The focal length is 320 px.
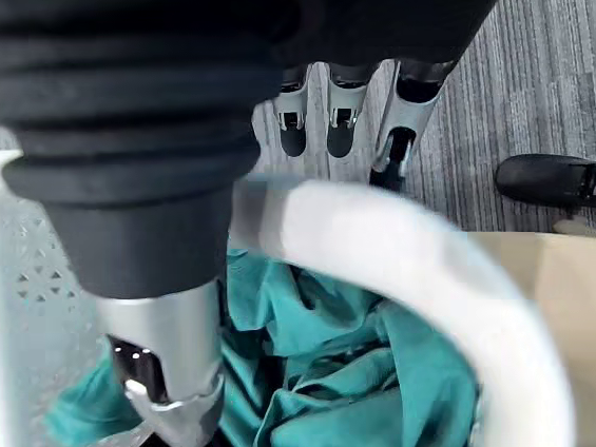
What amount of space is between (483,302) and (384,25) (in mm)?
63

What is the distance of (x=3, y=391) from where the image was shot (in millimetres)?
187

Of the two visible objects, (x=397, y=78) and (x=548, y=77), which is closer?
(x=397, y=78)

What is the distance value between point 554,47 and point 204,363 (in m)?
0.657

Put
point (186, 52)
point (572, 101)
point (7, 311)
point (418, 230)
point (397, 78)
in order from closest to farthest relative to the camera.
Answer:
point (186, 52) → point (418, 230) → point (397, 78) → point (7, 311) → point (572, 101)

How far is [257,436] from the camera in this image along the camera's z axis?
139 millimetres

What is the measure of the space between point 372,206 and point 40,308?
0.750 ft

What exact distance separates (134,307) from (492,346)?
0.265 ft

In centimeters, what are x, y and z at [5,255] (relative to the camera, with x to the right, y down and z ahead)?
(-17.1, 1.9, 18.1)

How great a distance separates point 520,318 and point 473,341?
12 millimetres

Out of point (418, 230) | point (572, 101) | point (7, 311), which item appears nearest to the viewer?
point (418, 230)

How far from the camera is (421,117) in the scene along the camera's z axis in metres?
0.126

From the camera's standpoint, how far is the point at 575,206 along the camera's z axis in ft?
1.619

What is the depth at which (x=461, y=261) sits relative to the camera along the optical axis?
7.1 cm

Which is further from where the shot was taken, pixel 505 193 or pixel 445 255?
pixel 505 193

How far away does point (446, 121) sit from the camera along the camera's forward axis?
0.550 meters

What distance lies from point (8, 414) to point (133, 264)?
0.234 metres

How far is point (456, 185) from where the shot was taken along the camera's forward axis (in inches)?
21.79

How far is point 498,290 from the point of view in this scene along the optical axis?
0.248ft

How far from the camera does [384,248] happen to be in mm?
70

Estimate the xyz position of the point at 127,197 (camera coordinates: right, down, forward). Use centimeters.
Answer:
(-2.5, -0.4, 4.6)

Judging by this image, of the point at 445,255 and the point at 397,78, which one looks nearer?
the point at 445,255

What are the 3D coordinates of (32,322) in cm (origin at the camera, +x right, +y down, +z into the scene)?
(-16.8, 6.2, 19.6)
